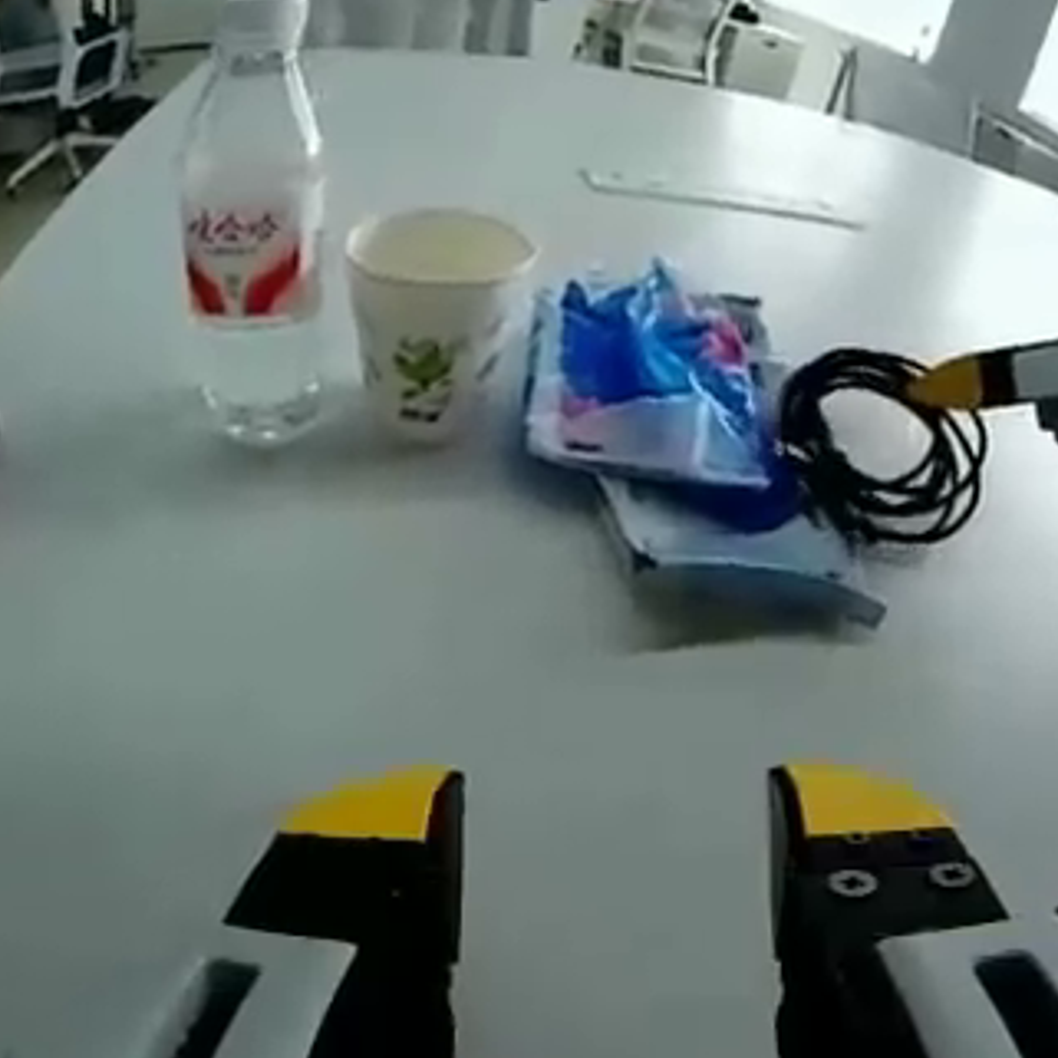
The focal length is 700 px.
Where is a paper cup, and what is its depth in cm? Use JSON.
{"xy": [423, 324], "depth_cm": 24.1}
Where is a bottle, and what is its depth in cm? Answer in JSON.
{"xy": [255, 153], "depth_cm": 18.7}
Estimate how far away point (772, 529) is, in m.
0.288
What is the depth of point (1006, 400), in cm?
27.9
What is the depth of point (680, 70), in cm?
309.7
